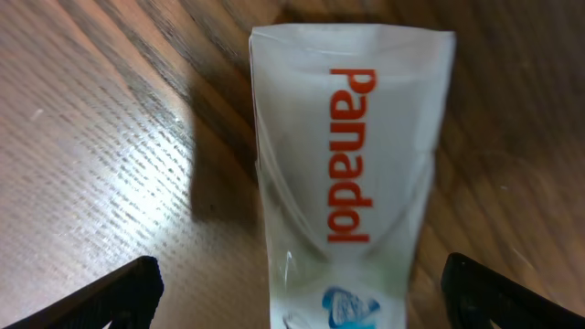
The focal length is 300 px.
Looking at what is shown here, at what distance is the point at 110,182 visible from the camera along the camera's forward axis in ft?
0.361

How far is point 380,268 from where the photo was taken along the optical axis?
87mm

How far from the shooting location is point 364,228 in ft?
0.272

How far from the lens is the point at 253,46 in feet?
0.255

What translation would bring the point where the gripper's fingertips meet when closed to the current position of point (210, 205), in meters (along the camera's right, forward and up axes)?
(-0.032, 0.020, 0.018)

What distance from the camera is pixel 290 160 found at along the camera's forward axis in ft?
0.261

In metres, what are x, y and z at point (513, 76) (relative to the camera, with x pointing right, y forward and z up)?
(0.076, 0.102, 0.031)

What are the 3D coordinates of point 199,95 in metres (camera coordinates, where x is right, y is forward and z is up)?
(-0.032, 0.100, 0.024)

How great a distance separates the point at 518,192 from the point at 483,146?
28 millimetres

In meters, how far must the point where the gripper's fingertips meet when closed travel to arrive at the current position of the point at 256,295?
0.048

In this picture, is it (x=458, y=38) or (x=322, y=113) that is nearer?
(x=322, y=113)

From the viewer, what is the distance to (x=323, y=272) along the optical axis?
8.8cm

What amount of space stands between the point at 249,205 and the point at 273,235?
0.030 metres

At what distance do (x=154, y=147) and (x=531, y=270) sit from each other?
0.171m

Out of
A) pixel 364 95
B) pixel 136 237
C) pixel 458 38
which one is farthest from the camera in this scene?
pixel 136 237

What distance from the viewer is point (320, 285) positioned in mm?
90

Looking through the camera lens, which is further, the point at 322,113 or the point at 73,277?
the point at 73,277

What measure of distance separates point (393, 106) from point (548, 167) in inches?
3.48

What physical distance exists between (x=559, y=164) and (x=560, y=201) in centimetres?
1.8

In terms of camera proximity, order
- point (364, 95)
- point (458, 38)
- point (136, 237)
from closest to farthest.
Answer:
point (364, 95) → point (458, 38) → point (136, 237)

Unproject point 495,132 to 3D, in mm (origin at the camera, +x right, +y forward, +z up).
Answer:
(75, 110, 12)

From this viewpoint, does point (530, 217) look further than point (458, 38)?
Yes

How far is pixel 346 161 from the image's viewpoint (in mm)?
77

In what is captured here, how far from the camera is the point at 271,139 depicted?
8.0cm

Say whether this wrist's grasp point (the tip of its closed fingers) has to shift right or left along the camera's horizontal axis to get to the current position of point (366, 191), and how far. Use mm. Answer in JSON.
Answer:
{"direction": "right", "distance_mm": 20}

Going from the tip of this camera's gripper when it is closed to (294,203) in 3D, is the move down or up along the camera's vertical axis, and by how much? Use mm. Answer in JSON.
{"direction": "up", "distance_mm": 23}

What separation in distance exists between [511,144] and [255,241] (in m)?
0.107
